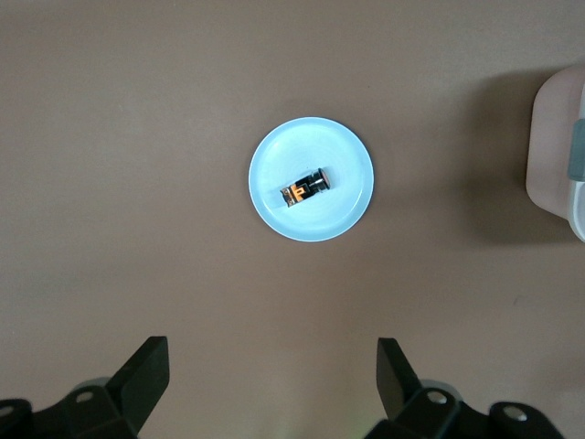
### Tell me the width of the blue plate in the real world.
186 mm

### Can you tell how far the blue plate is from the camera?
527 mm

